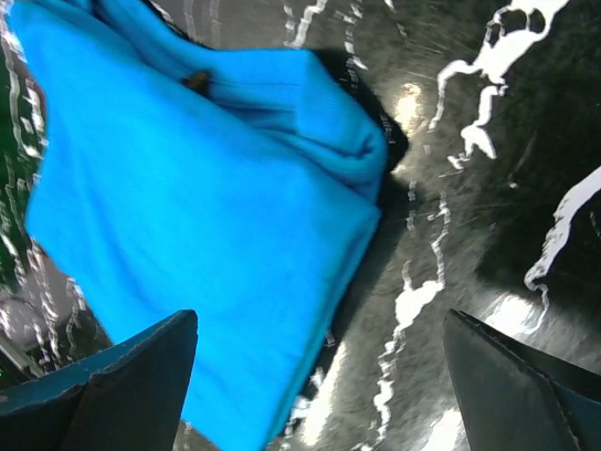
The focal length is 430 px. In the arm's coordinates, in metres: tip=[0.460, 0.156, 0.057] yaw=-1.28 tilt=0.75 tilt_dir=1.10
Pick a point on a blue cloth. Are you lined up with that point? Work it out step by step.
Blue cloth: pixel (224, 207)
Going straight down, the gripper lands at: (380, 273)
Offset right in the picture: about -0.064 m
Offset up in the picture: about 0.026 m
Picture right, in the arm's axes = (cos(yaw), sin(yaw)) = (cos(-1.28), sin(-1.28)) = (0.287, -0.958)
Picture up, in the arm's axes = (-sin(yaw), cos(yaw)) = (0.958, 0.287)
Move = offset right * picture right + offset up * picture up = -0.064 * (0.287, -0.958) + 0.026 * (0.958, 0.287) = (0.007, 0.069) m
New position = tip + move = (0.460, 0.156) + (0.007, 0.069) = (0.467, 0.225) m
Length of the move = sqrt(0.007^2 + 0.069^2) = 0.069 m
Lined up (within 0.02 m)? 0.069 >= 0.02, so no
